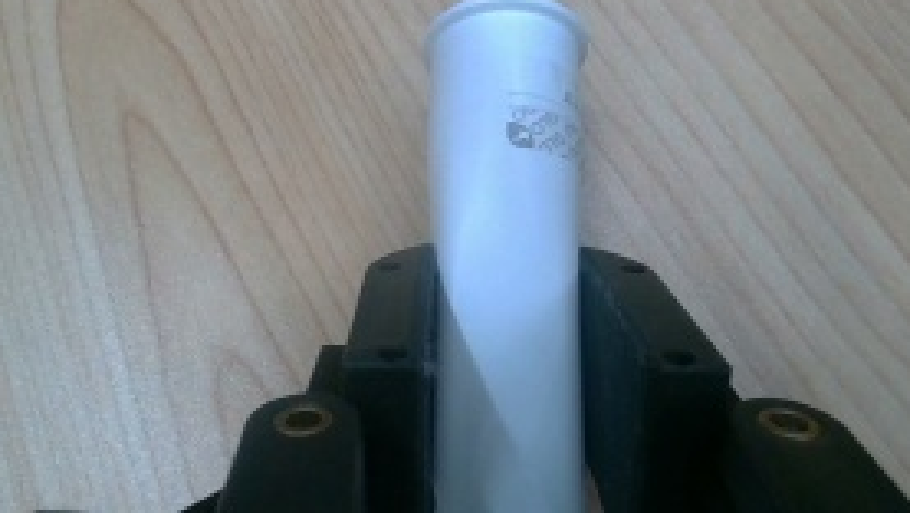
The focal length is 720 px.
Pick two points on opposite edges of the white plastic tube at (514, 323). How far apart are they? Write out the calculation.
Real size ≈ 1.6 cm
Opposite edges: (441, 323), (576, 323)
Apparent size = 576 − 441 = 135 px
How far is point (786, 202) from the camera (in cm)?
12.3
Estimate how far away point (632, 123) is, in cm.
12.9
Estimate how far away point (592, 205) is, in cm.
12.3
